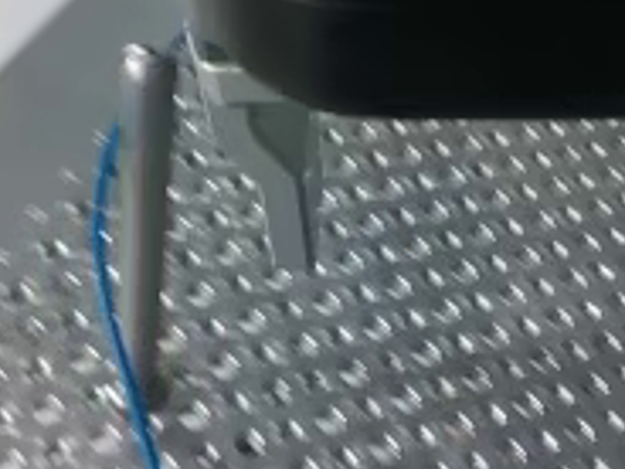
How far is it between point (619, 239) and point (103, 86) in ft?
0.710

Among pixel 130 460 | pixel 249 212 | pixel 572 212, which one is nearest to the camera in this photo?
pixel 130 460

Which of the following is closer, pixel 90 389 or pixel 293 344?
pixel 90 389

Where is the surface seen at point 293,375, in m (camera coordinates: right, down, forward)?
(-0.006, 0.048, 0.357)

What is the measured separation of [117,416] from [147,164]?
0.409 feet

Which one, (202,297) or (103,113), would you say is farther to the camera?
(103,113)

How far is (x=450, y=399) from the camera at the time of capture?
361mm

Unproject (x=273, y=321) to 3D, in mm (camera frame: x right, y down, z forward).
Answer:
(-14, 30, 367)

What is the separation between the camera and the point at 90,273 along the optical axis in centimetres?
36.8

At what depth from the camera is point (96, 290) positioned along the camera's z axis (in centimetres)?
36.3

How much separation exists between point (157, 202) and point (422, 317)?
0.150m

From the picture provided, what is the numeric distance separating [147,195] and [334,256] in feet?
0.470

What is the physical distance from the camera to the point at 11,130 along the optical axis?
0.395 meters

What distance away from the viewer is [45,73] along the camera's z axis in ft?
1.355

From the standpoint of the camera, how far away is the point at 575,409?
36.6 cm

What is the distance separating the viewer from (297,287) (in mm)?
377

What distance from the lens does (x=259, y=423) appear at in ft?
1.134

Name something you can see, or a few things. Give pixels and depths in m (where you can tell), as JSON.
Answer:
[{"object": "blue cable", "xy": [130, 382]}, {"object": "thin upright post", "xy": [140, 229], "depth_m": 0.264}]
